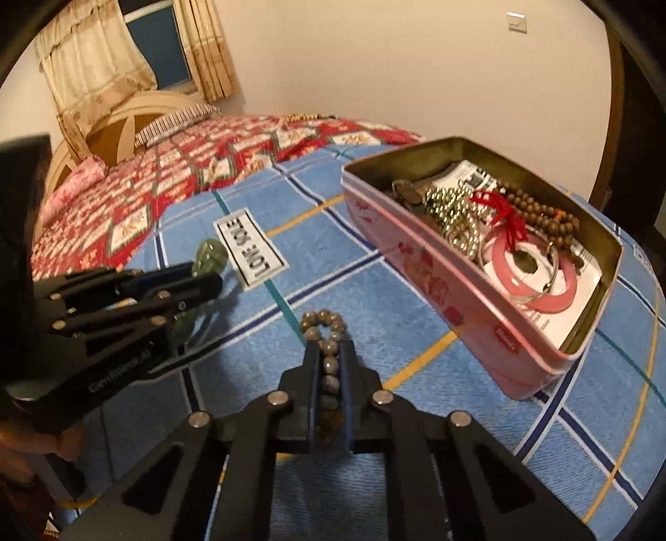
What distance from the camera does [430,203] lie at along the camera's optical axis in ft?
0.581

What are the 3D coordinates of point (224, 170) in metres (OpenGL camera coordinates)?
(-0.157, 0.176, -0.346)

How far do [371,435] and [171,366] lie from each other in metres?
0.136

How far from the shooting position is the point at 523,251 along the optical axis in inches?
5.97

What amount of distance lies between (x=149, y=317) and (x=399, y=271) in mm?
150

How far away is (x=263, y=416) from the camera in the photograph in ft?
0.219

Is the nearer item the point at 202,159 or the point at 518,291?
the point at 518,291

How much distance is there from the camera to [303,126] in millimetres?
452

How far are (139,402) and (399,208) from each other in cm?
20.1

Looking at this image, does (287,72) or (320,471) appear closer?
(320,471)

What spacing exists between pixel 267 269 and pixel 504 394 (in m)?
0.174

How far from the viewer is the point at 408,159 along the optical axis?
0.665ft

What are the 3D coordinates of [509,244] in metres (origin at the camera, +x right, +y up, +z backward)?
(0.136, 0.029, -0.151)

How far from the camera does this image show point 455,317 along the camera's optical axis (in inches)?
4.88

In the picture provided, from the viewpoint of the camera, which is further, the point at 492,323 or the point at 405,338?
the point at 405,338

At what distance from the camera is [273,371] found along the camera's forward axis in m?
0.130

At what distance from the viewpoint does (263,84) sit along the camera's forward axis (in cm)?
166.0
